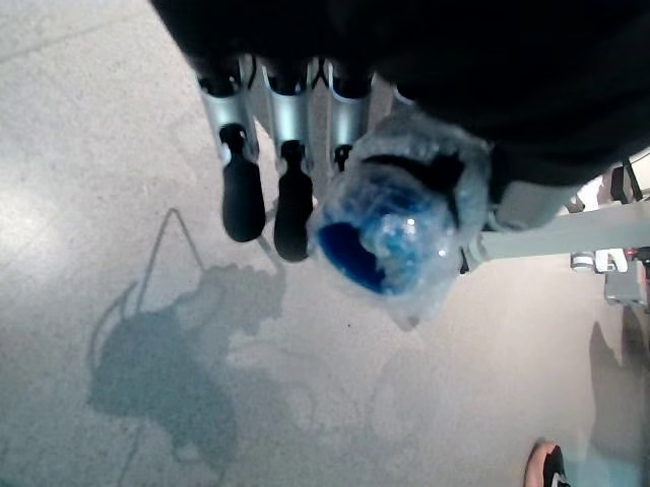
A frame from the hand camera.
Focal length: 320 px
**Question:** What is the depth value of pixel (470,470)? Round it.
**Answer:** In camera coordinates, pixel (470,470) has a depth of 62cm.

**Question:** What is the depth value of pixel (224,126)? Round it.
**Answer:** In camera coordinates, pixel (224,126) has a depth of 12cm.

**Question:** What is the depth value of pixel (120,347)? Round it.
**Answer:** In camera coordinates, pixel (120,347) has a depth of 35cm.

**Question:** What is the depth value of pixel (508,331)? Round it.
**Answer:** In camera coordinates, pixel (508,331) has a depth of 76cm.

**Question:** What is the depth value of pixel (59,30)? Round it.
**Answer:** In camera coordinates, pixel (59,30) has a depth of 35cm.

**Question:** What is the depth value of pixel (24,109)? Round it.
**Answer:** In camera coordinates, pixel (24,109) has a depth of 33cm.

